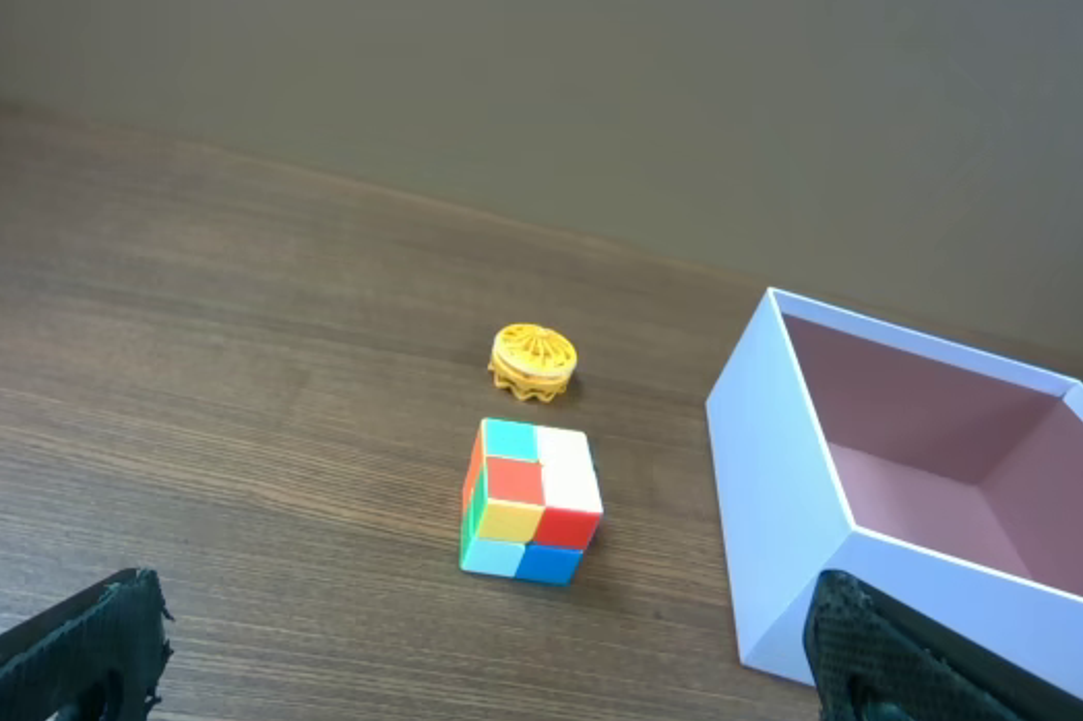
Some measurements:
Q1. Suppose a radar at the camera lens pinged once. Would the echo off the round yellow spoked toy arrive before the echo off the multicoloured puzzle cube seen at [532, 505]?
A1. no

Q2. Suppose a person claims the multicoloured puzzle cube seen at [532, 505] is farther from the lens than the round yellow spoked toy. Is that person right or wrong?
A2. wrong

